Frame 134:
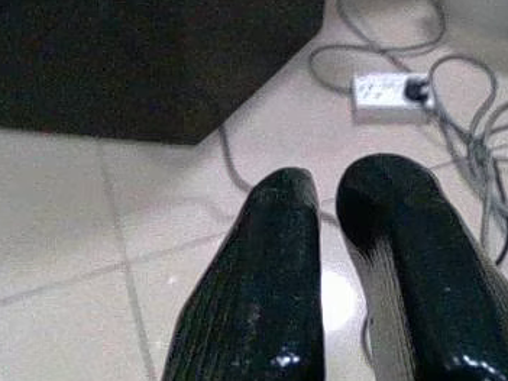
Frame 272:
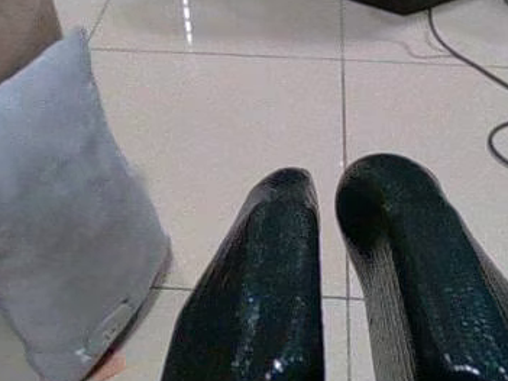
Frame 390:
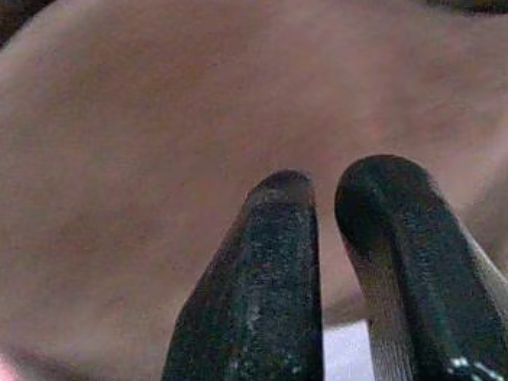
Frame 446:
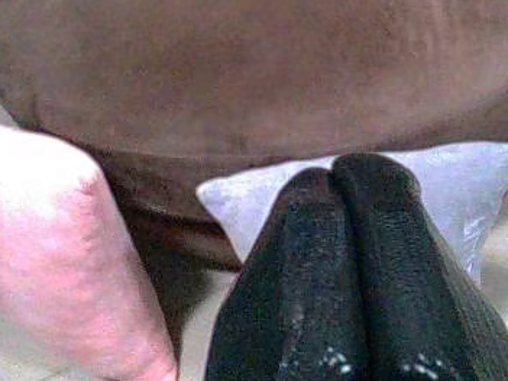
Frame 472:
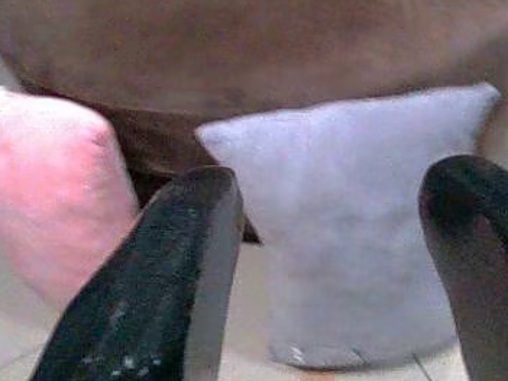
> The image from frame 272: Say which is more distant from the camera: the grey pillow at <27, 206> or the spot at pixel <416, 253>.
the grey pillow at <27, 206>
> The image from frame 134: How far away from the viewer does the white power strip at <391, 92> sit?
99.0 cm
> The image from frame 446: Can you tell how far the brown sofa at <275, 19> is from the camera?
61.0 cm
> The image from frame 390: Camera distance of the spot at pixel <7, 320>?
55.2 cm
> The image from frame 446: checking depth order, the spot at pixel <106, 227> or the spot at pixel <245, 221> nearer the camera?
the spot at pixel <245, 221>
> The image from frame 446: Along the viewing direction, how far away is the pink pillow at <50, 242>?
62.1 cm
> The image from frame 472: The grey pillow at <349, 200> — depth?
55.0 cm
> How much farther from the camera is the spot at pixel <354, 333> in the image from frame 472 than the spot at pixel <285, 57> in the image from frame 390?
14.0 cm
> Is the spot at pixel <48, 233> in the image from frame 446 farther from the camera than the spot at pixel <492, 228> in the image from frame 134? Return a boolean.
false
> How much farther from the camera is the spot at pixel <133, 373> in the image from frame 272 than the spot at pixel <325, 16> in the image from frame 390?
26.4 cm
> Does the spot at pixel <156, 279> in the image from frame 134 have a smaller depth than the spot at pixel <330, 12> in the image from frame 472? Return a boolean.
false
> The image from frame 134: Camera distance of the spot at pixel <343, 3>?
119.3 cm
